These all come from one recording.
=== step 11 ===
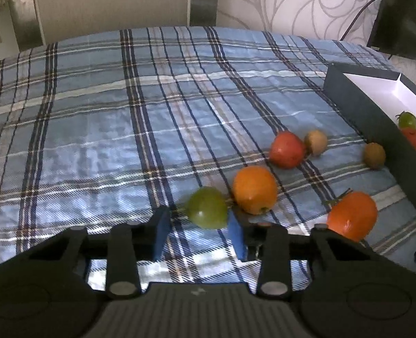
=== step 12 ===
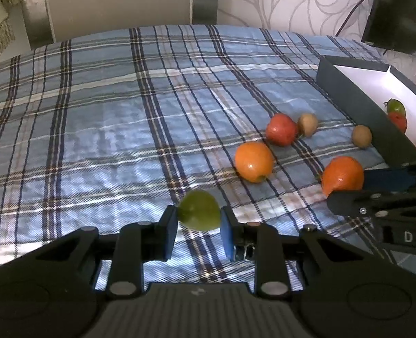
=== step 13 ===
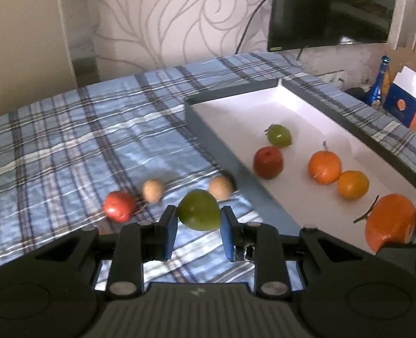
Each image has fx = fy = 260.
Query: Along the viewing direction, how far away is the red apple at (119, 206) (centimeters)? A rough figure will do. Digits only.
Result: 23
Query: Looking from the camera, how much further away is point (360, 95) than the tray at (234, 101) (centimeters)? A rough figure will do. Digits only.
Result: 77
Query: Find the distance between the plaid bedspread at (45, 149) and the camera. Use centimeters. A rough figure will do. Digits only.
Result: 31
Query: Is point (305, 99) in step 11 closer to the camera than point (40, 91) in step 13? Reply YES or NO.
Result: YES
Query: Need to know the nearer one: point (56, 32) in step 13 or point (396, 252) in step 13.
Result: point (396, 252) in step 13
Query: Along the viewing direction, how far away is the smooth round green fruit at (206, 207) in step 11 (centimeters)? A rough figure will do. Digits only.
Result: 16
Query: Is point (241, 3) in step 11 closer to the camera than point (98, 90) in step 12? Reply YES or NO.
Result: NO
